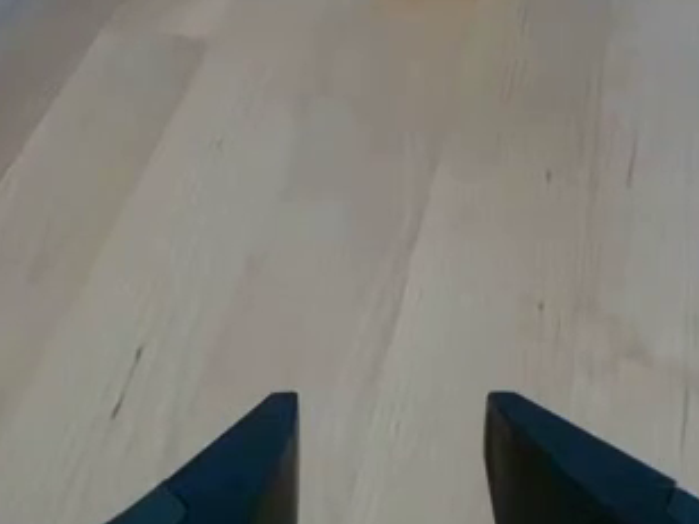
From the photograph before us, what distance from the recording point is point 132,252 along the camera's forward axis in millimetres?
215

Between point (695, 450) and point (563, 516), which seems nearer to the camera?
point (563, 516)

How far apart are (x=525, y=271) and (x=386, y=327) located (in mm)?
42

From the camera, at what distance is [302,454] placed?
0.576 ft

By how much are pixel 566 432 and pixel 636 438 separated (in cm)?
9.5

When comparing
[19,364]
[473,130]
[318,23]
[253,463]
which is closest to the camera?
[253,463]

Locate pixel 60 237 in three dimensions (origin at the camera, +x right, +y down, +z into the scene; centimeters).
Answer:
(-8.8, -0.7, 22.0)

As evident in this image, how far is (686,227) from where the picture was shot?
8.25 inches

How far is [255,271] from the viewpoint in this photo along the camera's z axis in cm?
20.9

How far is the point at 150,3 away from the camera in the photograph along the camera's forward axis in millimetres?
288

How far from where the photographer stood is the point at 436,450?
0.574 feet

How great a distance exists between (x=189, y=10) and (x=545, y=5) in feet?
0.436

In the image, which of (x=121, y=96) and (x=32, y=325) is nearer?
(x=32, y=325)

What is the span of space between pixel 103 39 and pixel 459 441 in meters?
0.201

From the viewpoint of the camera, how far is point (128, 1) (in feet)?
0.951

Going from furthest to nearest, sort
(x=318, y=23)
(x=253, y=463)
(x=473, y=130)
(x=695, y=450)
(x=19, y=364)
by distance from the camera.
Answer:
(x=318, y=23) → (x=473, y=130) → (x=19, y=364) → (x=695, y=450) → (x=253, y=463)

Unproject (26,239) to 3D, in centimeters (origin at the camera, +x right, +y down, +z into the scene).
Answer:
(-9.9, -0.7, 22.1)

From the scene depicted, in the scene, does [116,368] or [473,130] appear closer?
[116,368]

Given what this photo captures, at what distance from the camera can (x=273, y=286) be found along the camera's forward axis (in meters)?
0.205

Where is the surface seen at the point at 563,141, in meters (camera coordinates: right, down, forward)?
(0.066, -0.037, 0.232)

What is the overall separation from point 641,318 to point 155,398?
12.8 centimetres

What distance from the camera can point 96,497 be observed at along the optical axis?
172mm

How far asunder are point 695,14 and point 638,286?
0.399ft
